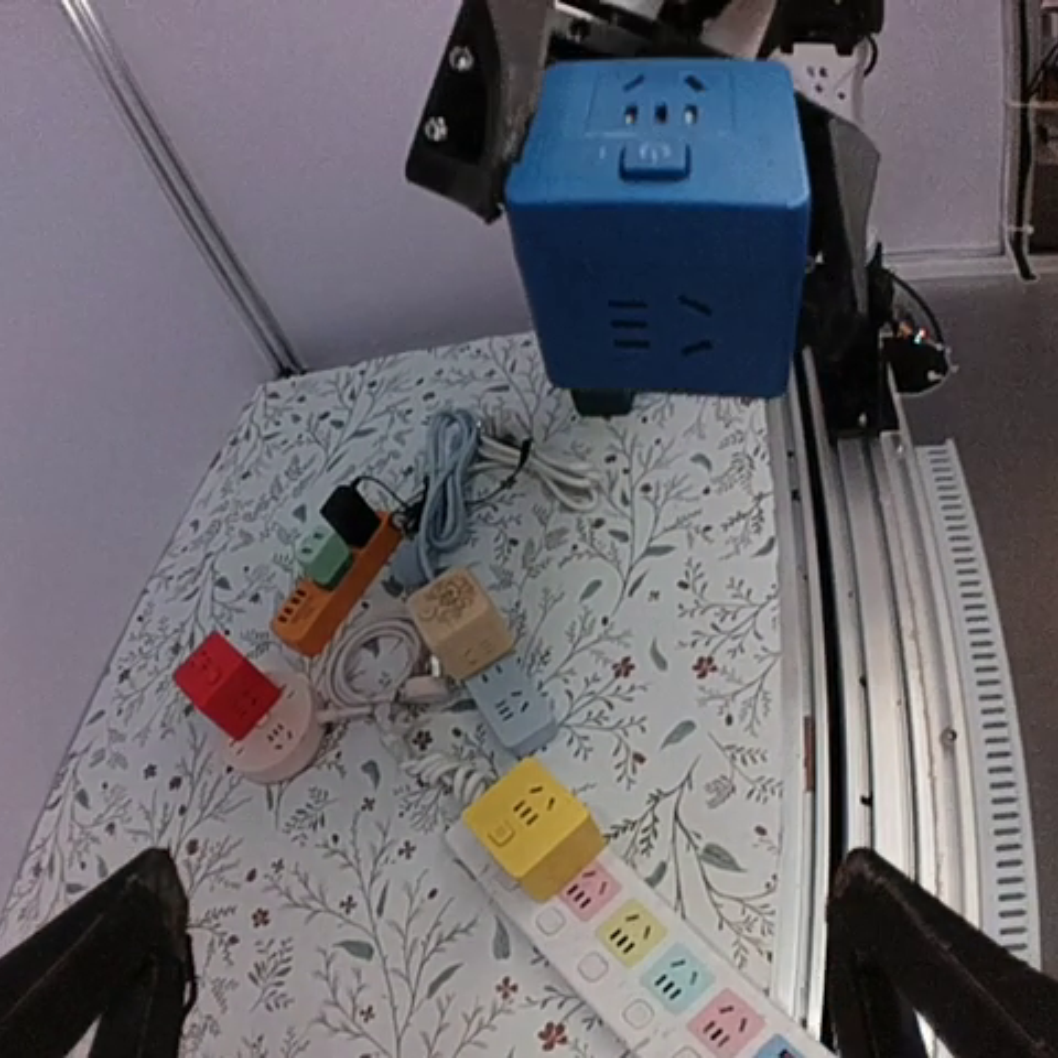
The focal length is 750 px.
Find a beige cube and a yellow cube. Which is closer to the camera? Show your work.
Beige cube: pixel (459, 622), depth ~ 53.8 cm
Yellow cube: pixel (527, 821), depth ~ 41.7 cm
Depths: 41.7 < 53.8
Closer to the camera: yellow cube
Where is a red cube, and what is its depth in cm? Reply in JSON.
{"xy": [219, 682], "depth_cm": 57.2}
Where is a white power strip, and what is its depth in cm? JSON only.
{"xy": [655, 981], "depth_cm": 37.9}
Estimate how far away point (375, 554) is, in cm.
71.6
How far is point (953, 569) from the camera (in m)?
0.518
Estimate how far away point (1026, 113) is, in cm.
60.0
